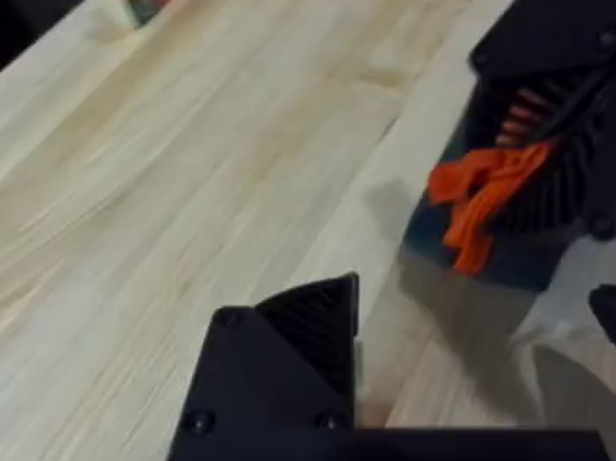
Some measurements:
Operator: Not the pixel distance, the real one: how far is the spot at pixel 119,275 from the spot at pixel 186,307 (inches)? Answer in JSON.
Robot: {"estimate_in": 2.1}
Operator: Find the distance between the spot at pixel 289,121 and the camera. I need it in inches. Answer in JSON.
Robot: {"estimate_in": 15.6}
Operator: Camera-to-spot at pixel 186,307 range (inches)? Answer in JSON.
Robot: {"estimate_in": 12.9}
